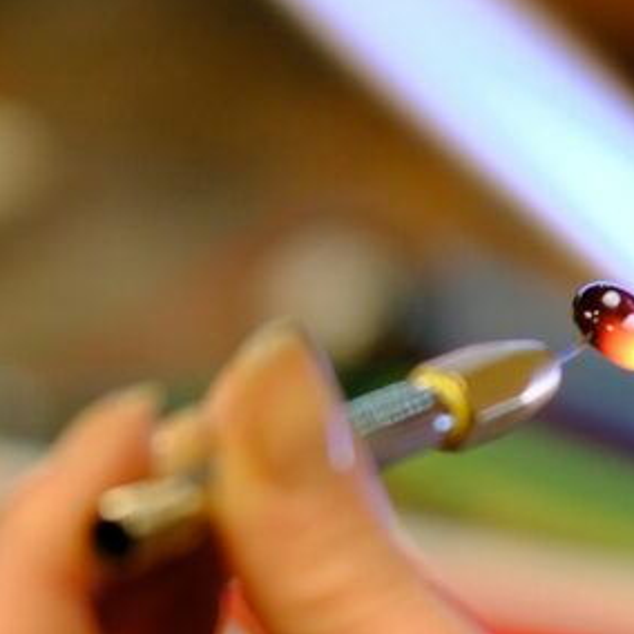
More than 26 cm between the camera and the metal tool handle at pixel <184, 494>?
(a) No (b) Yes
b

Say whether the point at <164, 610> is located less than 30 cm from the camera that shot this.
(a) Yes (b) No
b

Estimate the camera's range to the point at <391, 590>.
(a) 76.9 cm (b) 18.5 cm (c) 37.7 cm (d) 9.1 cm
c

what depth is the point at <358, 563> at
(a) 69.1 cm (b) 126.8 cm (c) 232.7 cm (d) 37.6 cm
d

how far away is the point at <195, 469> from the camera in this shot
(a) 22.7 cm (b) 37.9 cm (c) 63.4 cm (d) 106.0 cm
b

